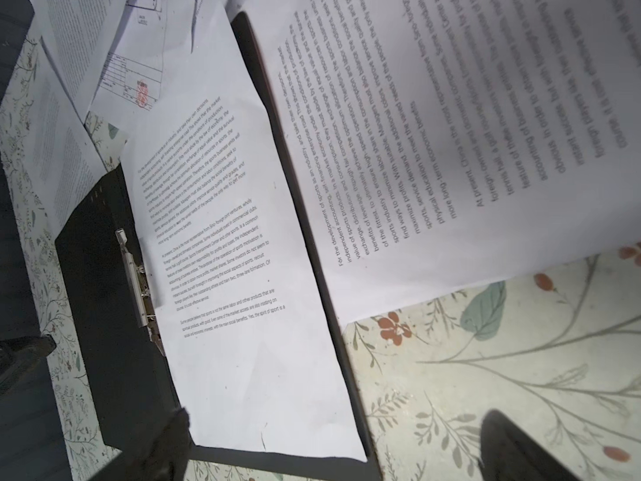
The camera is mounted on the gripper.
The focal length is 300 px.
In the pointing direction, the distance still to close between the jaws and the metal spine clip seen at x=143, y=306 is 19.5 centimeters.
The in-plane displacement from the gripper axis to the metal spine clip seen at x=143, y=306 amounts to 19.6 centimeters to the left and 9.2 centimeters down.
